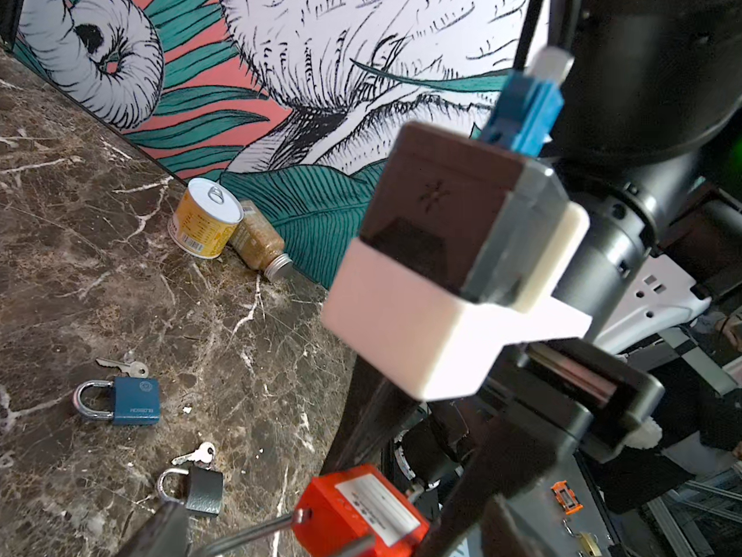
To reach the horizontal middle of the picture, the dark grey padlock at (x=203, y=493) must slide right.
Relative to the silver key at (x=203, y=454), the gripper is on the right.
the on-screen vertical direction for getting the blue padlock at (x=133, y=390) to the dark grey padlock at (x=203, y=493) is down
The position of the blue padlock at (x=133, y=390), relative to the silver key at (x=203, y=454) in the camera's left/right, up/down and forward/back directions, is 5.3 centimetres left, 5.4 centimetres up and 1.4 centimetres back.
